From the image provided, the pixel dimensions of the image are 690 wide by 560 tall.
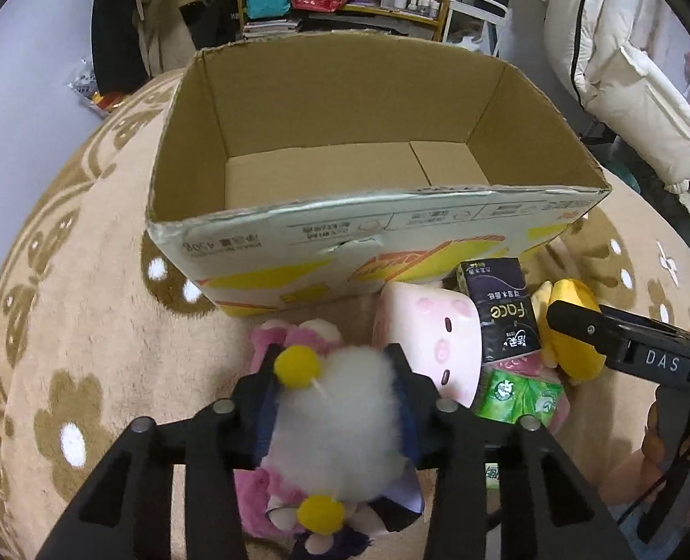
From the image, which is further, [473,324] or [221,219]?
[473,324]

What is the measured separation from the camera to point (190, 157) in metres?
0.118

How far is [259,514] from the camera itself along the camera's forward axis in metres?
0.091

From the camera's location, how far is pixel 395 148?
0.790 feet

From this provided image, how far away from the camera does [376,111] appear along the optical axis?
20.6cm

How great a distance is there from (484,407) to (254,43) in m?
0.258

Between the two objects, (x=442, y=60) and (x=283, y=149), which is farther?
(x=283, y=149)

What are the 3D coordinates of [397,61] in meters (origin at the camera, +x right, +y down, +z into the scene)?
(0.040, -0.159, 0.162)

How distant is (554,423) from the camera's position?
145 millimetres

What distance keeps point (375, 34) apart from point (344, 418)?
218mm

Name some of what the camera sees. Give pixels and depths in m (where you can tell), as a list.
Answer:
- black tissue pack (506, 313): 0.152 m
- open cardboard box (371, 129): 0.225 m
- round beige rug (83, 300)
- pink pig plush (426, 332): 0.130 m
- white jacket (626, 77)
- green tissue pack (519, 395): 0.131 m

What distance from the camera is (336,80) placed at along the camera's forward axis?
170 mm

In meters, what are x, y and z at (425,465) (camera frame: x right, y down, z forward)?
(0.023, 0.051, 0.065)

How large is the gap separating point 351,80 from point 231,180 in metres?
0.122

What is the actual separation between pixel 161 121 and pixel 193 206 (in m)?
0.248

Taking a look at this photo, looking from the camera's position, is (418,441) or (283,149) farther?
(283,149)

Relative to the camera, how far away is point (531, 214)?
12.2 centimetres

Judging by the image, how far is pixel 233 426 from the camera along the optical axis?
0.071m
